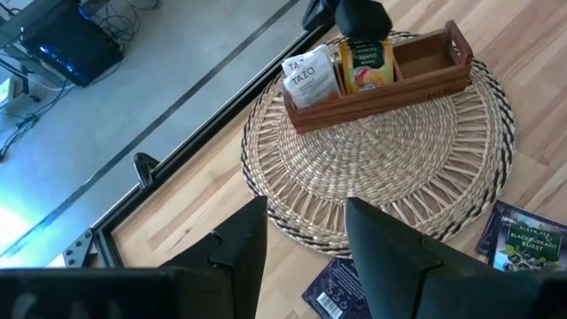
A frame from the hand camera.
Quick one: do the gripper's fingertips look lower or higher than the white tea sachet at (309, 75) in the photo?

Lower

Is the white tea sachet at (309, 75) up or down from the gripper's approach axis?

Up

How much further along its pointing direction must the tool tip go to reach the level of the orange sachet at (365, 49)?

12.0 in

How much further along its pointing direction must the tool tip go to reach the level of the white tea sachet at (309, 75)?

11.5 in

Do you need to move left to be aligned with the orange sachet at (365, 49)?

No

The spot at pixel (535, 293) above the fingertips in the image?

No

